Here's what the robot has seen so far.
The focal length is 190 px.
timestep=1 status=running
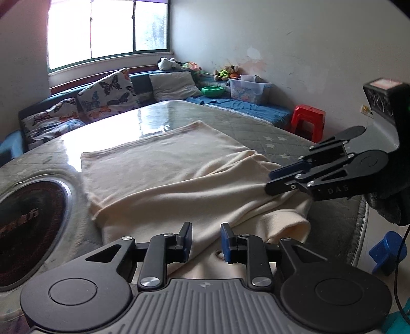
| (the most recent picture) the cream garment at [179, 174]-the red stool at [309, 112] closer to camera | cream garment |
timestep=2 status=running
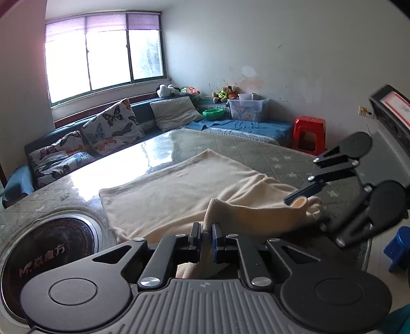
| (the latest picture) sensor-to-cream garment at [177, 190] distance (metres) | 0.34 |
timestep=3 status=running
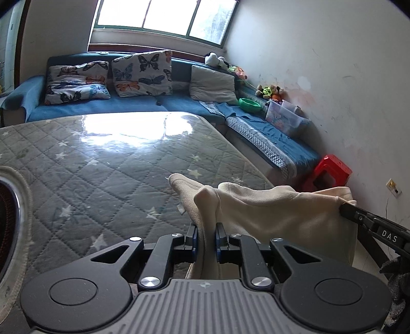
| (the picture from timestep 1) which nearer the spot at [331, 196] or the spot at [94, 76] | spot at [331, 196] |
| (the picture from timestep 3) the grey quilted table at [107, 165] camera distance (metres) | 0.30 |
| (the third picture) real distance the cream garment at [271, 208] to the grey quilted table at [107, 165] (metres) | 0.27 |
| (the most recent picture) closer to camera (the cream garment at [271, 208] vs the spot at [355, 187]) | cream garment at [271, 208] |
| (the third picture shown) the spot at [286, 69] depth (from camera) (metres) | 1.81 |
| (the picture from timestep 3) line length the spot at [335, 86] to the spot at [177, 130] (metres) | 1.84 |
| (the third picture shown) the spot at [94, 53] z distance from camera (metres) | 1.29 |
